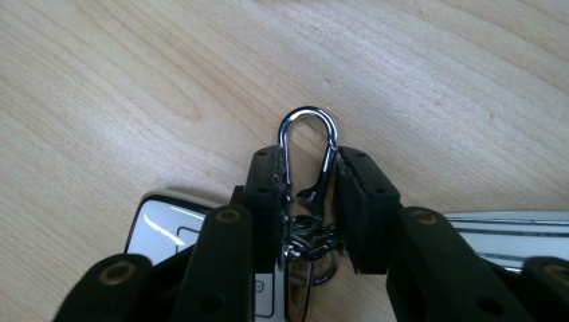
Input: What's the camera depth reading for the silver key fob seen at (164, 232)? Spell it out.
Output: ten centimetres
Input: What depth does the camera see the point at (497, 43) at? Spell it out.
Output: eleven centimetres
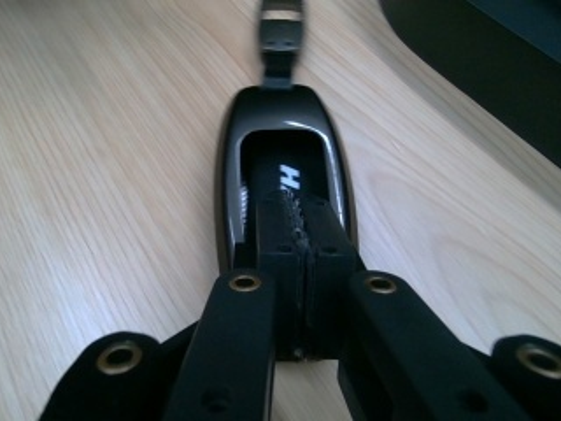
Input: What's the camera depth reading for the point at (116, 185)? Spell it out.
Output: thirteen centimetres
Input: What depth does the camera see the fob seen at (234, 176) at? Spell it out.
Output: nine centimetres
